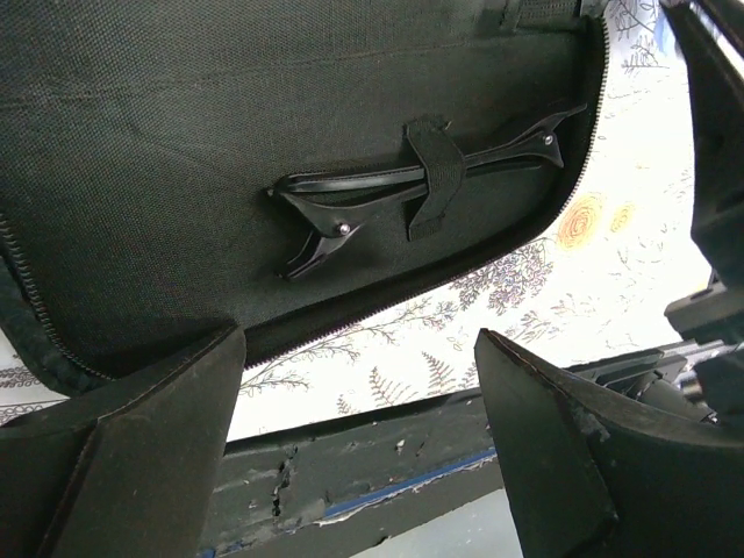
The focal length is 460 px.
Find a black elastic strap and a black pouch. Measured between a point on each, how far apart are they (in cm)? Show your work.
Black elastic strap: at (443, 162), depth ≈ 15.4 cm
Black pouch: at (192, 144), depth ≈ 11.7 cm
Gap across the image ≈ 7.1 cm
Depth gap = 15.4 − 11.7 = 3.7 cm
Total distance = √(gap across the image² + depth gap²) = √(7.1² + 3.7²) = 8.0 cm
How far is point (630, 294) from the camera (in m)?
0.34
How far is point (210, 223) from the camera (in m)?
0.13
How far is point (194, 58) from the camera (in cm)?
10.8
